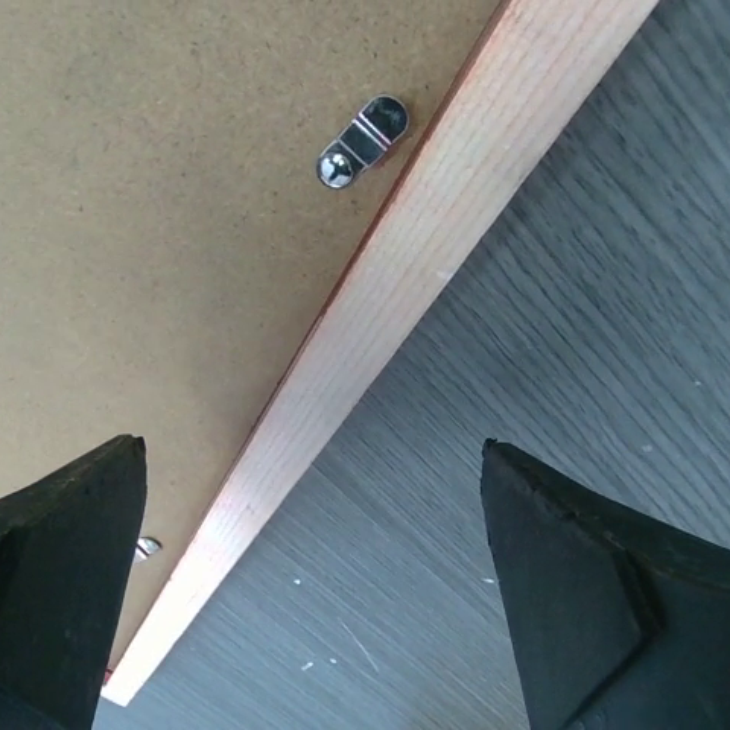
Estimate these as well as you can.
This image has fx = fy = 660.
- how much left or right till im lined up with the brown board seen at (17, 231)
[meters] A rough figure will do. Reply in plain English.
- Seen from the wrist camera, the brown board seen at (17, 231) is offset from the fingertips by 0.08 m left.
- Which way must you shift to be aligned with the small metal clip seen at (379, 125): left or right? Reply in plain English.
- The small metal clip seen at (379, 125) is positioned to the gripper's right.
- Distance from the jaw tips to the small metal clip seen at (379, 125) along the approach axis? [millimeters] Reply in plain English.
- Looking down the gripper's axis, the fingertips are behind the small metal clip seen at (379, 125) by 25 mm.
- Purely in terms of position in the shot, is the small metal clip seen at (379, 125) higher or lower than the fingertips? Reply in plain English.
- The small metal clip seen at (379, 125) is higher in the shot.
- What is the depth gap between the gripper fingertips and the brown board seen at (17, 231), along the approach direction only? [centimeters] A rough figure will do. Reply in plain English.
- Projected onto the approach axis, the distance from the fingertips to the brown board seen at (17, 231) comes to 5 cm.
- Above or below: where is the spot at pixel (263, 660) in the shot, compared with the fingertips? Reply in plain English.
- In the shot, the spot at pixel (263, 660) is below the fingertips.
